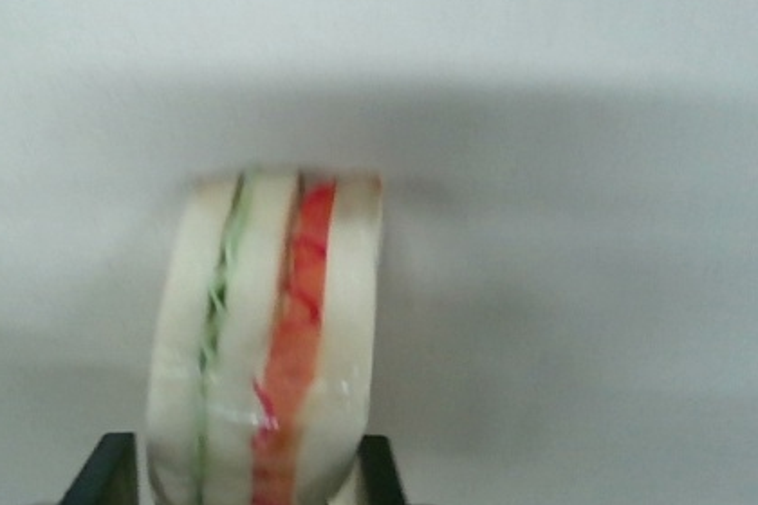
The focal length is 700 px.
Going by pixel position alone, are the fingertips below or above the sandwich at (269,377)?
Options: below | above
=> below
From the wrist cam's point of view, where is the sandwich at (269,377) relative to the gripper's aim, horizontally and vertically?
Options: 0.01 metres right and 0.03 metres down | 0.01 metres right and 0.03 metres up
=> 0.01 metres right and 0.03 metres up
